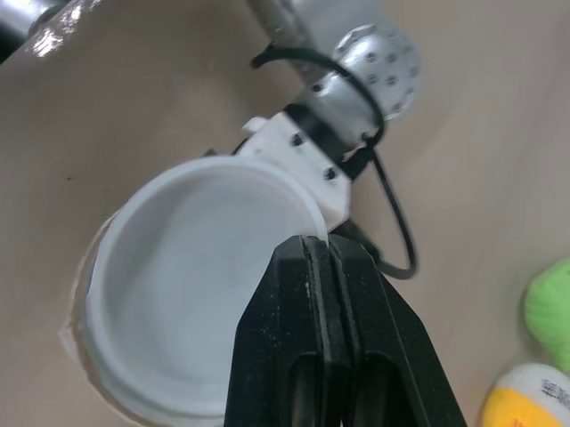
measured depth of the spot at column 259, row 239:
11 cm
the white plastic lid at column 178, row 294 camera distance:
11 cm
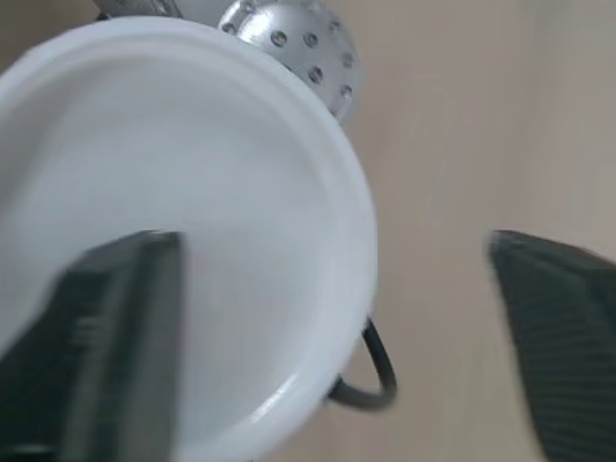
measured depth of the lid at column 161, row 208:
10 cm
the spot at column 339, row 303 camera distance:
10 cm
